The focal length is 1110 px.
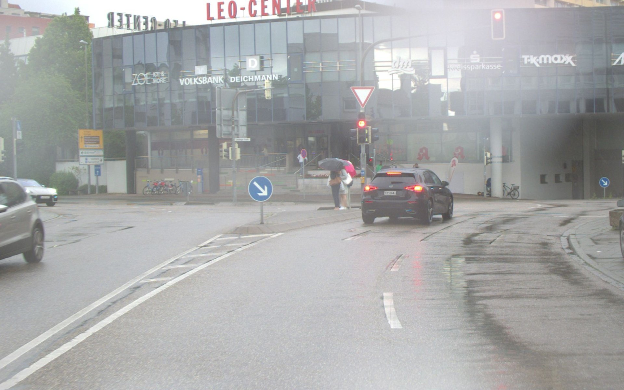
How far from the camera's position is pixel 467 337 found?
1046 cm

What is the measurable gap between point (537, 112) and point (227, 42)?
50.4 meters

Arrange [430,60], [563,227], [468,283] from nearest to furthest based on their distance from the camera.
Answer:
[468,283]
[563,227]
[430,60]

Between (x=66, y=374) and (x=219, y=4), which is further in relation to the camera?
(x=219, y=4)

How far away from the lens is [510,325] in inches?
432

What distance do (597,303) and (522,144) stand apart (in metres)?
66.8

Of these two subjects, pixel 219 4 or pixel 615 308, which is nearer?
pixel 615 308

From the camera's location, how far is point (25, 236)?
58.9 feet

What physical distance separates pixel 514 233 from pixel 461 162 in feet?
163

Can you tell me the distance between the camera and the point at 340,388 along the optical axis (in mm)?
7961

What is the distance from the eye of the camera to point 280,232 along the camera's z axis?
982 inches

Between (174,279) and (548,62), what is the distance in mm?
60935

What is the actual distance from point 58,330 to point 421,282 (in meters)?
6.15

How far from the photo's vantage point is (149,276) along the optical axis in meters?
15.8

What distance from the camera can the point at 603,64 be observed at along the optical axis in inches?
2870

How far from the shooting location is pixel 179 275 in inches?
617

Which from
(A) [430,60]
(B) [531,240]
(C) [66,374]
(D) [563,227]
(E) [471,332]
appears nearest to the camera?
(C) [66,374]

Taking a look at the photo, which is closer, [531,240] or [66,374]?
[66,374]

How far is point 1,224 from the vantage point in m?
16.9

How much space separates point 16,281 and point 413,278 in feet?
18.1

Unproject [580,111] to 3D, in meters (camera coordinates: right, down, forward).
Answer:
(17.77, -5.16, 73.05)

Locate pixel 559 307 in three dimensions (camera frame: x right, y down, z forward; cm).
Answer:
(280, 130, 1251)

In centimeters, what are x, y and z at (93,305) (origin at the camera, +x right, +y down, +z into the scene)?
(-245, 129, 1260)
